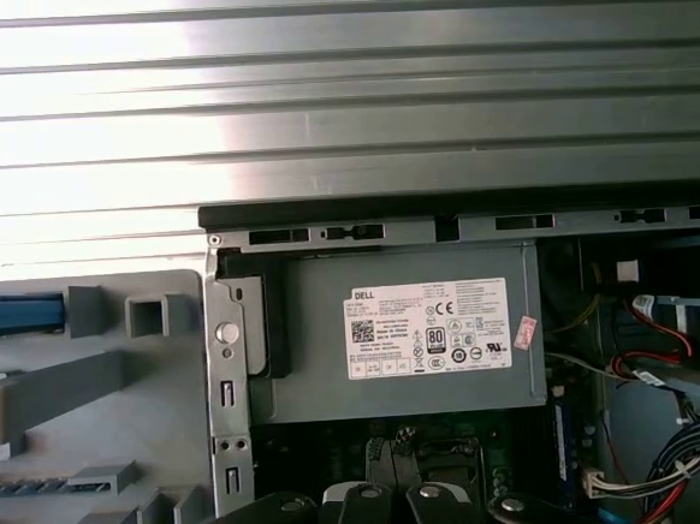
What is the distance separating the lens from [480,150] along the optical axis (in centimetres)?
38.1

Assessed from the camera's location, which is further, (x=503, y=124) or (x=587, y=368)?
(x=503, y=124)

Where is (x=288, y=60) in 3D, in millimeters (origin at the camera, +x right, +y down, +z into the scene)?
(-49, -161, 385)

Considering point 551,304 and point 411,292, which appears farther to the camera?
point 551,304

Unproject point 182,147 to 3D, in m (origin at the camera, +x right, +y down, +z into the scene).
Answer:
(-0.133, -0.091, 0.383)

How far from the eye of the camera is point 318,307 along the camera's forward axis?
22.1 cm

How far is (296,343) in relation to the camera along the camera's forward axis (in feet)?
0.72

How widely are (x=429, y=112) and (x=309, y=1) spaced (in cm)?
13.2

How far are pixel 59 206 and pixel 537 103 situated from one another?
1.283ft

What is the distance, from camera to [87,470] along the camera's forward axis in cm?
35.6

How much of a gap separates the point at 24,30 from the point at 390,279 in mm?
377

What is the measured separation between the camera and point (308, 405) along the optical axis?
0.22 meters

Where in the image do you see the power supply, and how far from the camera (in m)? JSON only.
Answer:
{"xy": [398, 340], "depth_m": 0.220}

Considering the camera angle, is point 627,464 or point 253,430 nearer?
point 253,430

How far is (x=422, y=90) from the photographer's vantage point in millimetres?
383

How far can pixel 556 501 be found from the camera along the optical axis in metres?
0.34

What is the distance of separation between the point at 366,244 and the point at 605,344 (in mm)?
248

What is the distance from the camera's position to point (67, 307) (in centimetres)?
33.3
